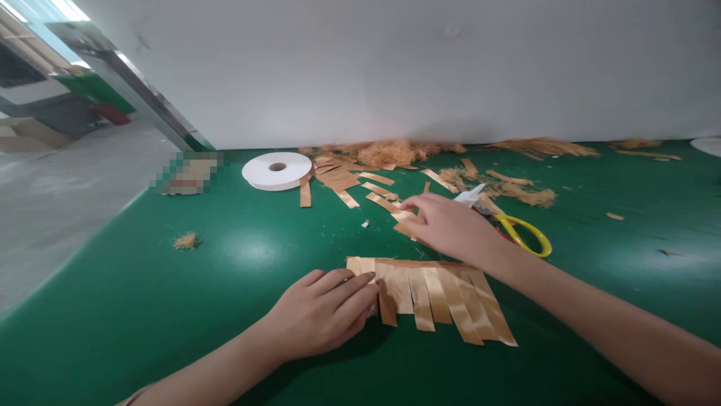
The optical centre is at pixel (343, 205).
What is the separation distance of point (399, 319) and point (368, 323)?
0.127 feet

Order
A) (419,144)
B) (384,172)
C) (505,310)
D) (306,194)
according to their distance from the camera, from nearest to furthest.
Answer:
(505,310)
(306,194)
(384,172)
(419,144)

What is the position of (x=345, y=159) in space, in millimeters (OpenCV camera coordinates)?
(5, -150, 447)

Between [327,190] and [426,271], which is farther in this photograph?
[327,190]

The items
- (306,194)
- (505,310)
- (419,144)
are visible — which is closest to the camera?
(505,310)

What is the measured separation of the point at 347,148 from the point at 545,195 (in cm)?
41.7

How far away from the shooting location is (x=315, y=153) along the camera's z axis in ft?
1.527

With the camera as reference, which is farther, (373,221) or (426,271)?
(373,221)

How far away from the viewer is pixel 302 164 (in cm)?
41.0

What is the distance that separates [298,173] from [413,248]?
0.968 feet

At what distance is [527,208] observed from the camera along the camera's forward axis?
0.333m

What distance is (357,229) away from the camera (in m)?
0.306

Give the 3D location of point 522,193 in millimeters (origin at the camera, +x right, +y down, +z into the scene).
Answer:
(340, -30, 345)

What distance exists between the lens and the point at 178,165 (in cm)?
42.3

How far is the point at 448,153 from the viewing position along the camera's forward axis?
0.468m

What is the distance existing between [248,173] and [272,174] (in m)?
0.050

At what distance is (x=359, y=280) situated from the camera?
7.84 inches

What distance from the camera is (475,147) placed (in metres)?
0.477

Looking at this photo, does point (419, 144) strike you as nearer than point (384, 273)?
No

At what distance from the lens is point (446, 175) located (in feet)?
1.260

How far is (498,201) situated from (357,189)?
267 mm

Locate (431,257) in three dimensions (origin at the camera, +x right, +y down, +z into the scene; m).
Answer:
(0.129, 0.101, 0.267)

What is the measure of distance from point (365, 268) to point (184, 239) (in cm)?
28.9
